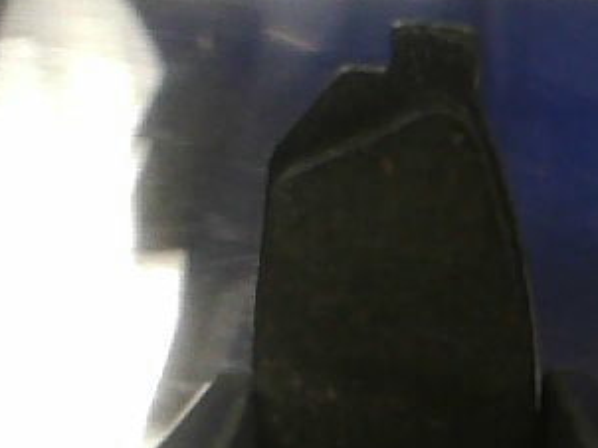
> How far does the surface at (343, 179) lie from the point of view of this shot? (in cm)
11.0 cm
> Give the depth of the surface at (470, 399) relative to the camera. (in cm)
11.1 cm
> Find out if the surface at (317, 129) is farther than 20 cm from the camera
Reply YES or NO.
NO
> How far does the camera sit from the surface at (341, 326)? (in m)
0.112 m
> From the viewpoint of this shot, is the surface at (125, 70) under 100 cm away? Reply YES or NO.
YES
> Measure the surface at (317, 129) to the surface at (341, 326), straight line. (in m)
0.023 m
